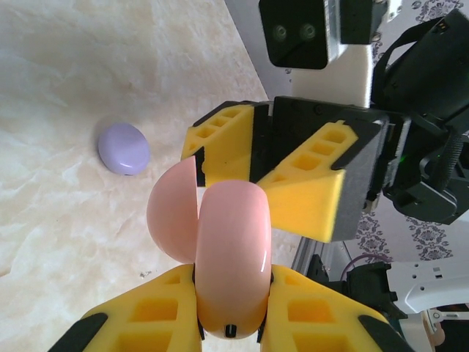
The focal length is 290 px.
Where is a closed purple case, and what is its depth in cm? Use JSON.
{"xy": [123, 148], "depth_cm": 25.5}
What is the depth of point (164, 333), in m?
0.058
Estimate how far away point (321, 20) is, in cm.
14.2
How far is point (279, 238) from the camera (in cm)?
49.2
